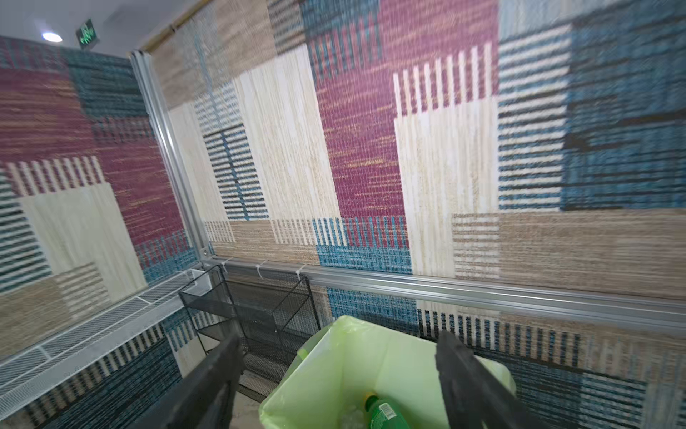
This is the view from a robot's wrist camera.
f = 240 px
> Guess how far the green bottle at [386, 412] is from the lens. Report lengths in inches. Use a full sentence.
The z-distance from the camera to the green bottle at [386, 412] is 16.5 inches.
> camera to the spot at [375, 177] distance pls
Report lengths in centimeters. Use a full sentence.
From the lens, the spot at [375, 177] is about 44.1 centimeters away.
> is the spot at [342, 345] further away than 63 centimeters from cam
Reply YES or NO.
NO
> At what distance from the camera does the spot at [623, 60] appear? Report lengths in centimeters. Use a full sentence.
The spot at [623, 60] appears at a camera distance of 26.7 centimeters.
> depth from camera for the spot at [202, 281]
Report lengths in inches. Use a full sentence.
The spot at [202, 281] lies at roughly 26.4 inches from the camera.
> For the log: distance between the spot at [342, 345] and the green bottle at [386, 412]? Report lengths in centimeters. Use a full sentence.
distance from the spot at [342, 345] to the green bottle at [386, 412] is roughly 12.4 centimeters
